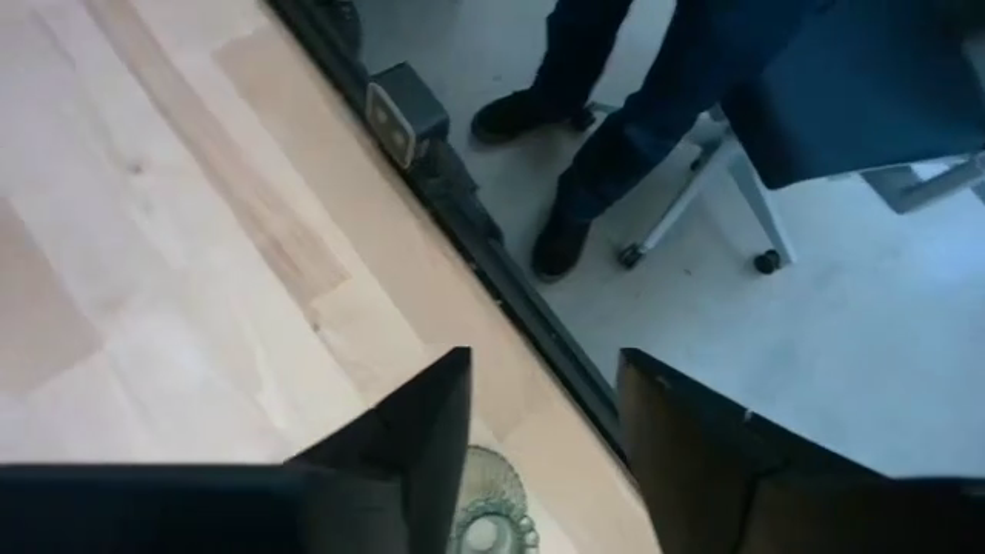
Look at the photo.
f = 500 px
[INFO] the olive-green flared candle stick holder at (x=485, y=528) L/R: Left
[INFO] fingertip plane to the olive-green flared candle stick holder at (x=485, y=528): 123 millimeters
